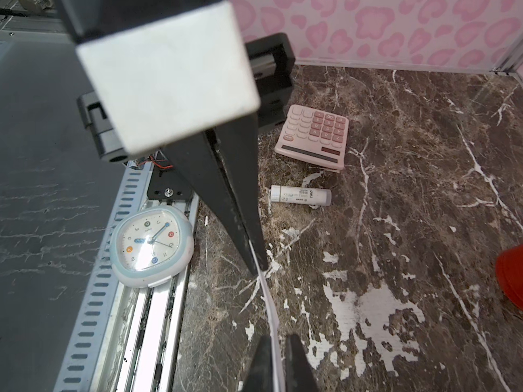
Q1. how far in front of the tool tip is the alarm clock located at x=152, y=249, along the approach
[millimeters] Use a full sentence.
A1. The gripper's remaining advance to be level with the alarm clock located at x=152, y=249 is 224 millimeters.

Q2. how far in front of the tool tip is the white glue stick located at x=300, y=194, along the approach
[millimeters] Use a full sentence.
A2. The gripper's remaining advance to be level with the white glue stick located at x=300, y=194 is 306 millimeters.

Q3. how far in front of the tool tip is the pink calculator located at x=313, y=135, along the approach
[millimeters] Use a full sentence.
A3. The gripper's remaining advance to be level with the pink calculator located at x=313, y=135 is 405 millimeters.

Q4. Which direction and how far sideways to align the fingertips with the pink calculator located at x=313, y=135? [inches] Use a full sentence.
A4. Centering the tool tip on the pink calculator located at x=313, y=135 calls for a sideways translation of 2.7 inches right.

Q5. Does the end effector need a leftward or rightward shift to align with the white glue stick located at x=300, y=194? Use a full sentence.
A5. For alignment with the white glue stick located at x=300, y=194, the direction of travel is right.

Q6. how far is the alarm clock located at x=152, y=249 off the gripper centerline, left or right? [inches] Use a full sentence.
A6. The arm's lateral step to align the jaws with the alarm clock located at x=152, y=249 is 6.6 inches left.

